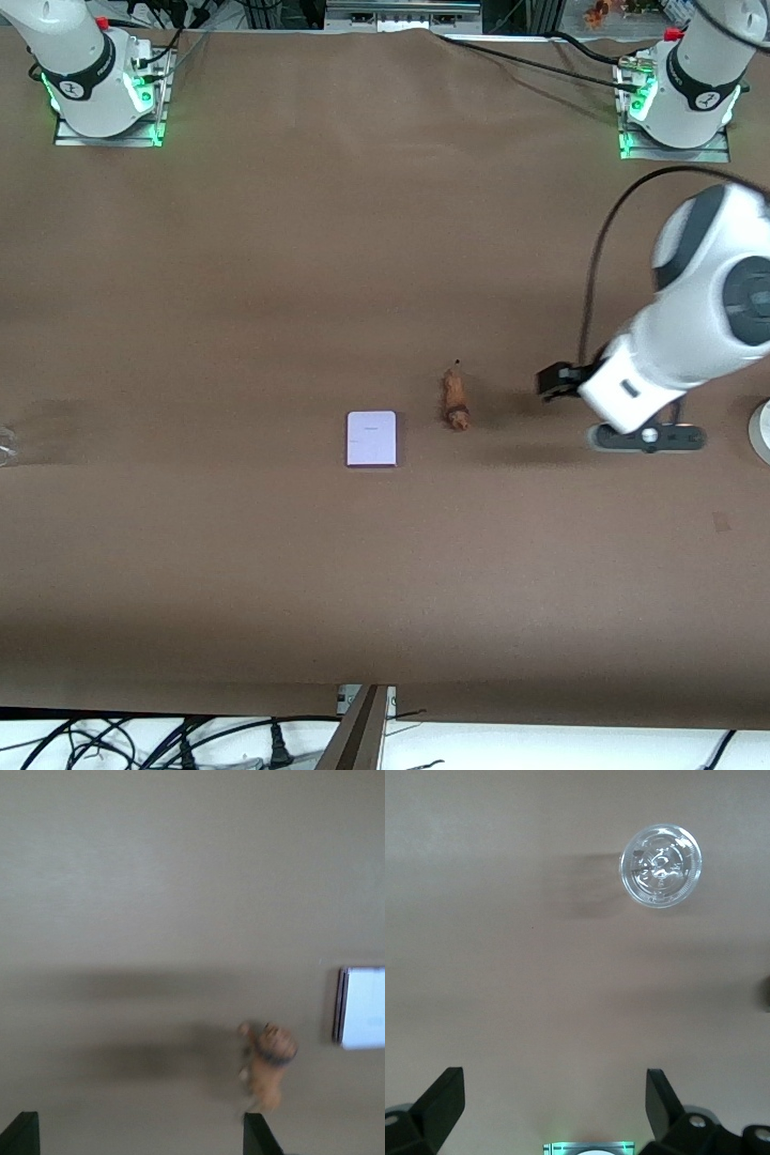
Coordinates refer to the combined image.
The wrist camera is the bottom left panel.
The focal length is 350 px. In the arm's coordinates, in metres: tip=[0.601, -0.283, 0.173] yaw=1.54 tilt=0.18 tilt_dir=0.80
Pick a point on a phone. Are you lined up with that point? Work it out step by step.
Phone: at (374, 1005)
Spot straight below the gripper: (128, 1013)
Offset right in the picture ≈ 0.267 m
Offset up in the picture ≈ -0.004 m
Picture right, in the arm's axes = (cos(yaw), sin(yaw)) = (cos(1.54), sin(1.54)) = (0.031, 1.000)
Picture up, in the arm's axes = (-sin(yaw), cos(yaw)) = (-1.000, 0.031)
Move = offset right * picture right + offset up * picture up = 0.267 * (0.031, 1.000) + (-0.004) * (-1.000, 0.031) = (0.012, 0.267) m
Target = tip + move = (0.601, -0.283) + (0.012, 0.267) = (0.613, -0.016) m
Distance to move = sqrt(0.012^2 + 0.267^2) = 0.267 m
Lined up (within 0.02 m)? 0.267 >= 0.02, so no
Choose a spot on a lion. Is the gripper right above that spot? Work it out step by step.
Lion: at (266, 1072)
Spot straight below the gripper: (128, 1013)
Offset right in the picture ≈ 0.129 m
Offset up in the picture ≈ -0.054 m
Picture right, in the arm's axes = (cos(yaw), sin(yaw)) = (cos(1.54), sin(1.54)) = (0.031, 1.000)
Picture up, in the arm's axes = (-sin(yaw), cos(yaw)) = (-1.000, 0.031)
Move = offset right * picture right + offset up * picture up = 0.129 * (0.031, 1.000) + (-0.054) * (-1.000, 0.031) = (0.058, 0.127) m
Target = tip + move = (0.601, -0.283) + (0.058, 0.127) = (0.659, -0.156) m
Distance to move = sqrt(0.058^2 + 0.127^2) = 0.140 m
Lined up (within 0.02 m)? 0.140 >= 0.02, so no
